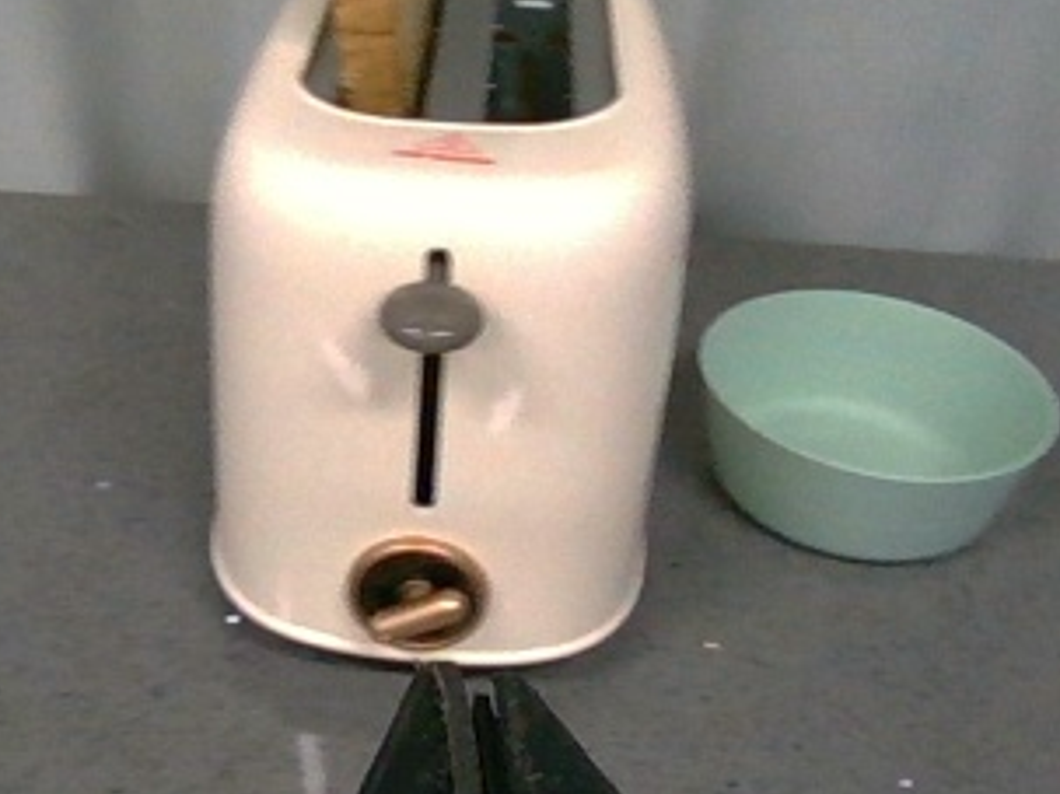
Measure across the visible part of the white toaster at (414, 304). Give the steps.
Actual size ≈ 12.1 cm
Edge pixels: (211, 304), (676, 304)
Size in the image = 676 − 211 = 465 px
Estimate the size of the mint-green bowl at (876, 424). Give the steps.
Actual size ≈ 11.4 cm
Edge pixels: (708, 426), (1058, 426)
Size in the image = 1058 − 708 = 350 px
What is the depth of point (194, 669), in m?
0.422
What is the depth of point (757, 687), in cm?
42.0
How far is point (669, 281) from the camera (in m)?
0.359
